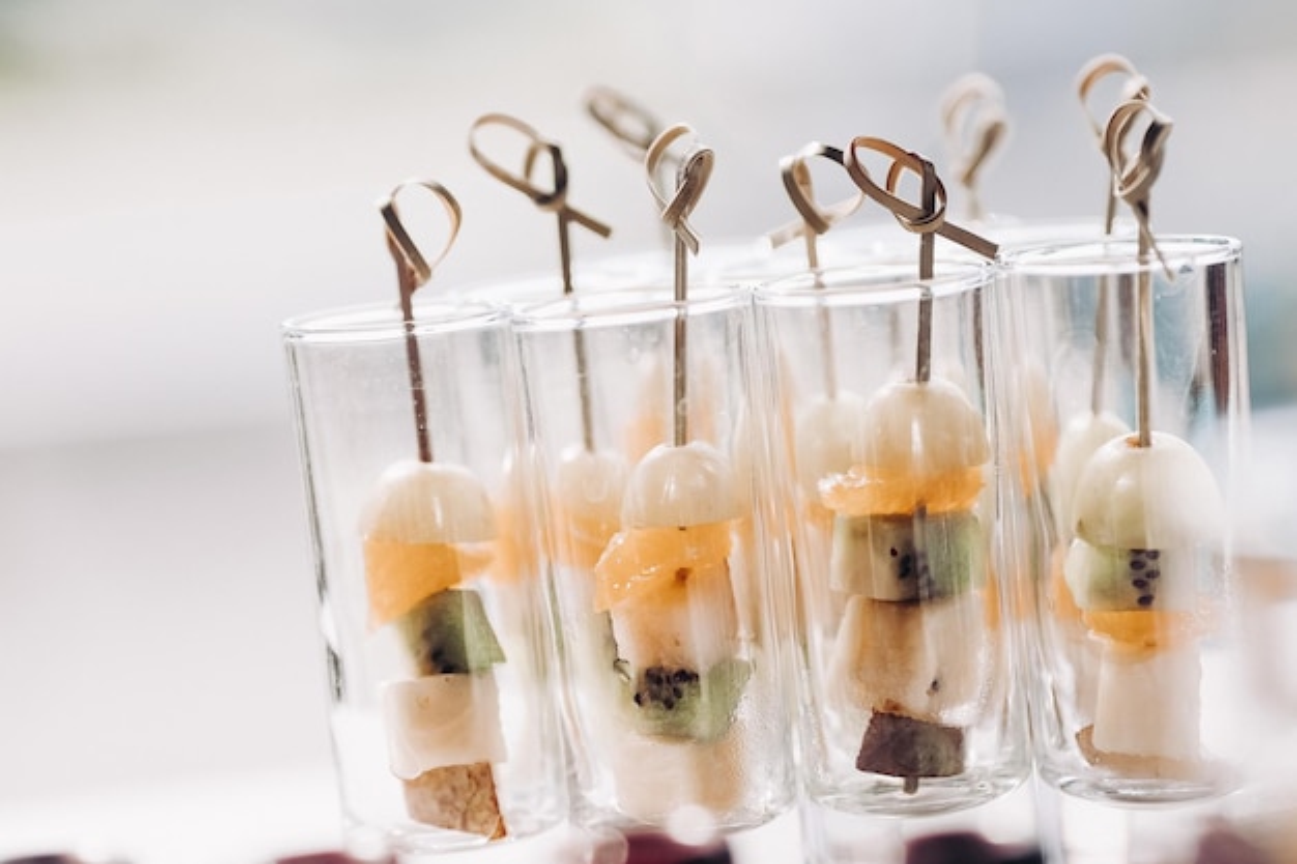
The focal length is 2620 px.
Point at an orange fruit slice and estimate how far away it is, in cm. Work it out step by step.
Pixel: (900, 492)
Opposite edges: (821, 494), (981, 490)
Apparent size = sqrt((981 - 821)^2 + (494 - 490)^2) = 160 px
True size ≈ 2.7 cm
Depth = focal length * true size / apparent size = 2620 * 2.7 / 160 = 44.2 cm
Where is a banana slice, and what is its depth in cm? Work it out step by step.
Pixel: (912, 657)
Opposite edges: (829, 661), (989, 655)
Apparent size = sqrt((989 - 829)^2 + (661 - 655)^2) = 160 px
True size ≈ 2.7 cm
Depth = focal length * true size / apparent size = 2620 * 2.7 / 160 = 44.2 cm
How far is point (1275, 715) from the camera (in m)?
0.464
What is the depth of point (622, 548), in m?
0.449
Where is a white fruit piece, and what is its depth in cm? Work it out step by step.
Pixel: (1146, 496)
Opposite edges: (1076, 494), (1223, 504)
Apparent size = sqrt((1223 - 1076)^2 + (504 - 494)^2) = 147 px
True size ≈ 2.5 cm
Depth = focal length * true size / apparent size = 2620 * 2.5 / 147 = 44.6 cm
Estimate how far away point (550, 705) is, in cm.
47.5
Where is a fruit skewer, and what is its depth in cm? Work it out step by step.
Pixel: (1146, 541)
Opposite edges: (1140, 100), (1146, 778)
Apparent size = sqrt((1146 - 1140)^2 + (778 - 100)^2) = 678 px
True size ≈ 11.5 cm
Depth = focal length * true size / apparent size = 2620 * 11.5 / 678 = 44.4 cm
